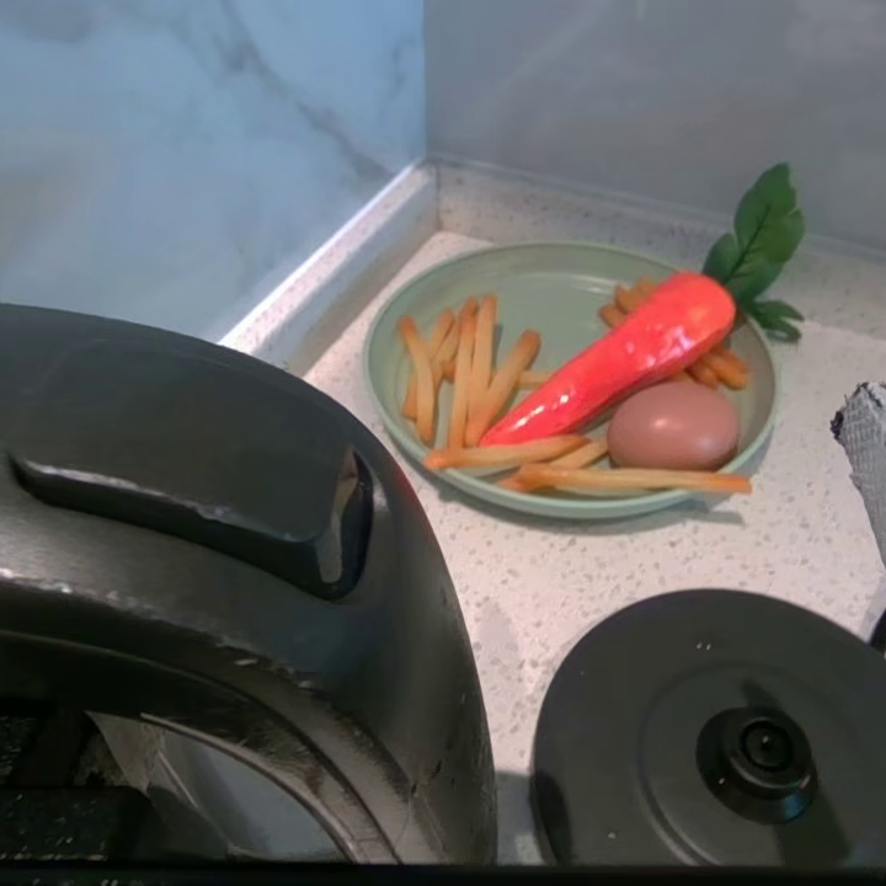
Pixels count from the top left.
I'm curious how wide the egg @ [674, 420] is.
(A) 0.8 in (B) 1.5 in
B

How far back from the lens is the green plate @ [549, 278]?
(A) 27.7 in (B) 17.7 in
B

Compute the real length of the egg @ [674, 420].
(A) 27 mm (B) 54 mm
B

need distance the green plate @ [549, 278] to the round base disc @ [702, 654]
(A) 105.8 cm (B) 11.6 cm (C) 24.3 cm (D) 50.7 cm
C

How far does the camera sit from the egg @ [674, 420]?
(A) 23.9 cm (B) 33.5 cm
B

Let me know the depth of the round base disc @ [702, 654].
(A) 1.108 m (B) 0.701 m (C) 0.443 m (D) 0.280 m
D

